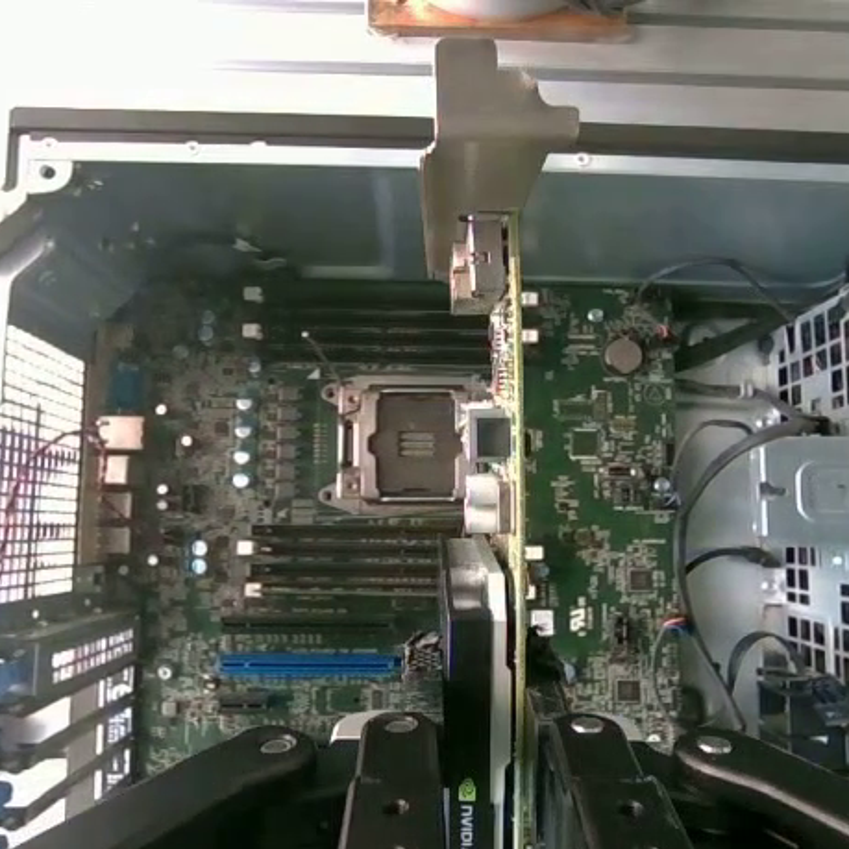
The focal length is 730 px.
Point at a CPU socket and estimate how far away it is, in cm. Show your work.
Location: (402, 461)
Edges: (401, 513), (404, 376)
Apparent size = sqrt((404 - 401)^2 + (513 - 376)^2) = 137 px
Real size ≈ 7.4 cm
Depth = focal length * real size / apparent size = 730 * 7.4 / 137 = 39.4 cm
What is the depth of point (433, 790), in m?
0.088
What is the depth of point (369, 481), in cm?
38.6
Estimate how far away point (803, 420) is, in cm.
33.7
